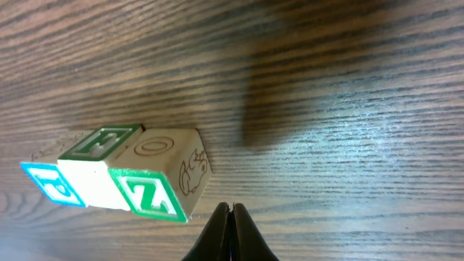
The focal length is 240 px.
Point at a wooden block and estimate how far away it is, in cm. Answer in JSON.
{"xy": [160, 171], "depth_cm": 8.8}
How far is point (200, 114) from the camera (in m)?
0.104
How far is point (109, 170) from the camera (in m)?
0.097
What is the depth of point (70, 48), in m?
0.106
